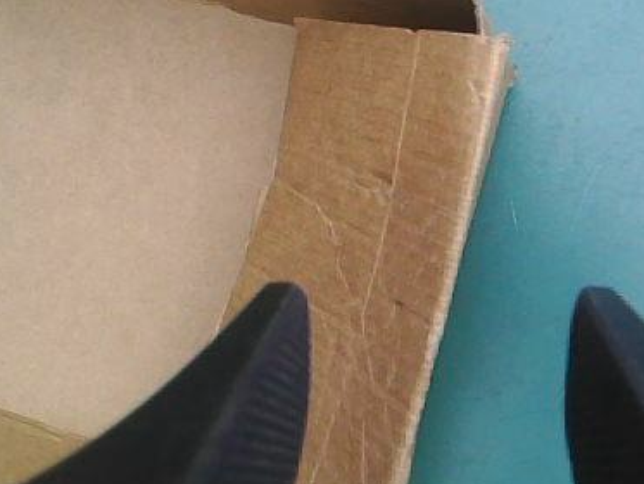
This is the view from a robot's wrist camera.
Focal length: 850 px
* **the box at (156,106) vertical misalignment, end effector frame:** 3.6cm down
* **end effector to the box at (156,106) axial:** 20.4cm
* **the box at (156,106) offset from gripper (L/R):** 10.6cm left
